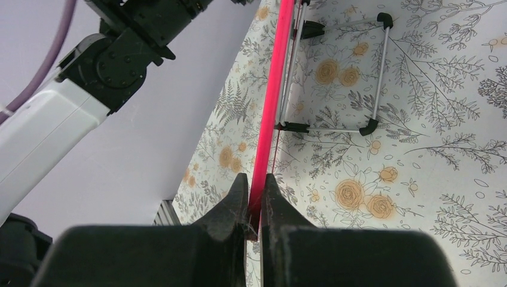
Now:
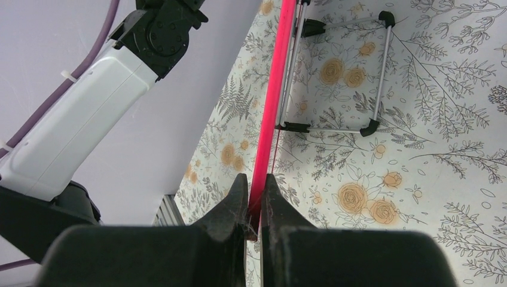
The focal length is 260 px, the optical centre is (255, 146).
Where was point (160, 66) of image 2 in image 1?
moved
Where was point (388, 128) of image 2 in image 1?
[383, 124]
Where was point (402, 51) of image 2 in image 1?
[394, 49]
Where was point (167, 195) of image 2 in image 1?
[165, 201]
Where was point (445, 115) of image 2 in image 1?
[437, 109]
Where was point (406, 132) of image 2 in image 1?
[401, 127]
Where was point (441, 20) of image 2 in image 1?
[430, 19]
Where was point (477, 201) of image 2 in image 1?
[471, 191]
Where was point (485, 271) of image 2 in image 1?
[481, 260]
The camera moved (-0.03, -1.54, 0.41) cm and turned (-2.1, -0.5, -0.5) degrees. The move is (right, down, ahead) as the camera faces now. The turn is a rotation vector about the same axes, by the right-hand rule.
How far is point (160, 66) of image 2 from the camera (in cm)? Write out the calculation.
Same point in image 1: it moved, so can't triangulate
Depth by eye ≈ 29.0 cm
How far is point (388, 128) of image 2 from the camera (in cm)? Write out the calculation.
Same point in image 1: (383, 124)
Lens distortion: small
Without the rotation = (383, 124) rotated by (2.1, 0.5, 0.5) degrees = (387, 115)
Parallax in y = 115 - 128 = -13 px
Pixels from centre = 115 - 146 = -31 px
Depth = (focal length · move down - pixels from centre · move ahead) / parallax = (260 · (-1.54) - (-31) · 0.41) / (-13) = (-400.4 - (-12.71)) / (-13) = -387.69 / (-13) = 29.8 cm
